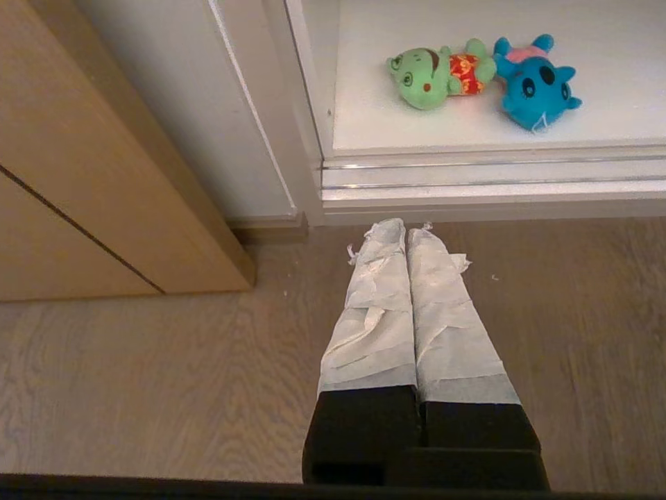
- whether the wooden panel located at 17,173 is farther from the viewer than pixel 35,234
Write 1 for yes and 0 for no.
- 0
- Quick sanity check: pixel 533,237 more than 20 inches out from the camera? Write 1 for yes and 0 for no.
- 1
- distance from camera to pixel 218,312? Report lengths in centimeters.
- 80.7 centimeters.
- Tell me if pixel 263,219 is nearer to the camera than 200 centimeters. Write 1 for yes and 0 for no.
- 1
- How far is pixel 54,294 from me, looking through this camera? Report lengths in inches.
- 32.1 inches.
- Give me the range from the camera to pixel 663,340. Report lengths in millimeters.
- 684 millimeters.
